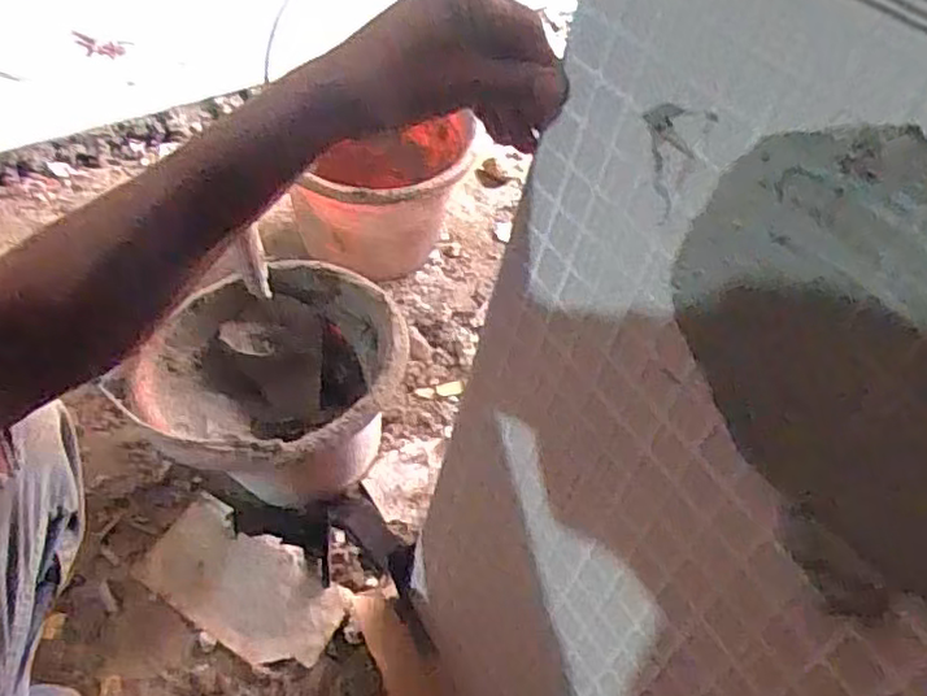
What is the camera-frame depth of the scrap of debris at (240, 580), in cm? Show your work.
Opposite edges: (163, 533), (329, 643)
Physical span parallel to the image plane ≈ 19.3 cm
Apparent span = √((329 − 163)² + (643 − 533)²) = 199 px
Focal length ≈ 770 px
Depth = focal length × physical span ÷ apparent span = 770 × 19.3 ÷ 199 = 74.7 cm
